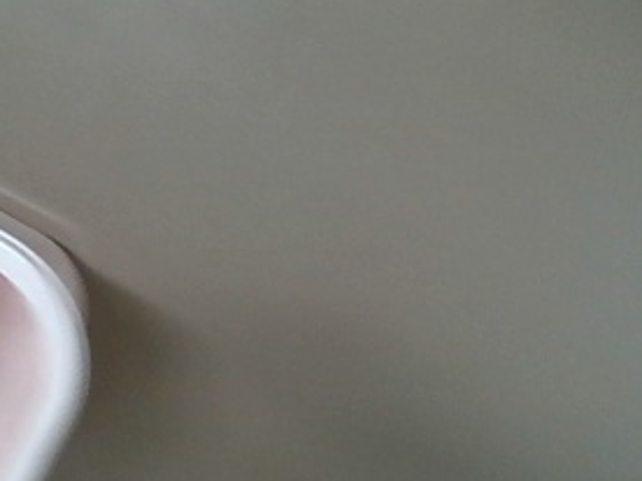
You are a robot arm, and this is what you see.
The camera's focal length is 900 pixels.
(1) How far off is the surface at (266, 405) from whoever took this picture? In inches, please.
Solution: approx. 21 inches
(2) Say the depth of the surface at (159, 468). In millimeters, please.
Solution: approx. 529 millimeters
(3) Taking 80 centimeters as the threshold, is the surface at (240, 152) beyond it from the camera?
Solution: no
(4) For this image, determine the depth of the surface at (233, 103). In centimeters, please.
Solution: approx. 50 centimeters
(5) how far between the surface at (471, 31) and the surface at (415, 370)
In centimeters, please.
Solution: approx. 19 centimeters
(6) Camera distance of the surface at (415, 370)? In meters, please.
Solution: approx. 0.53 meters
